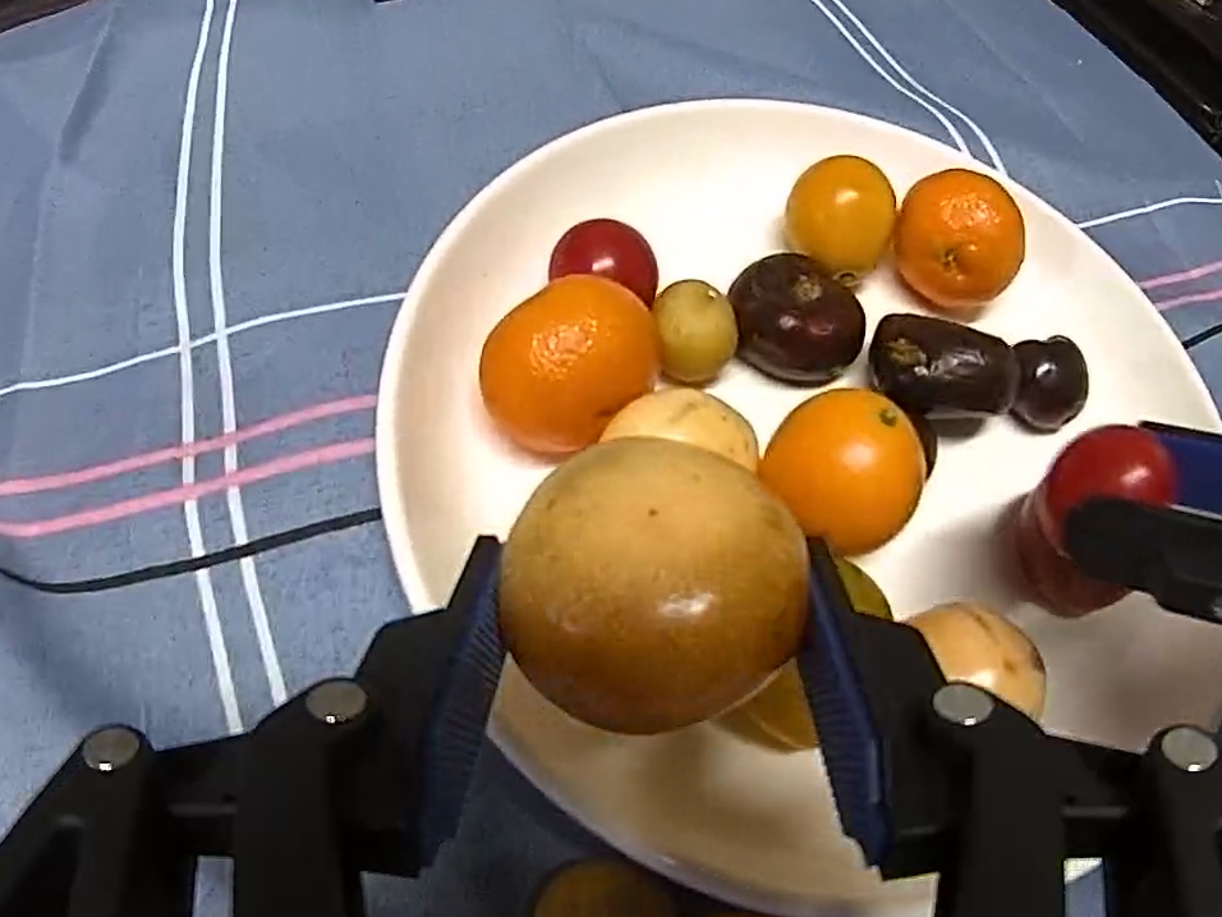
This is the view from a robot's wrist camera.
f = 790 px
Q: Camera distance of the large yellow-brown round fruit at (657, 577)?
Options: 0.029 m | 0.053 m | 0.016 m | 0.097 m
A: 0.097 m
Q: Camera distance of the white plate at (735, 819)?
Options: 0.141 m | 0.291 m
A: 0.141 m
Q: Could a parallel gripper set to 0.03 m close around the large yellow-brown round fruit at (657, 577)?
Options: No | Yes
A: No
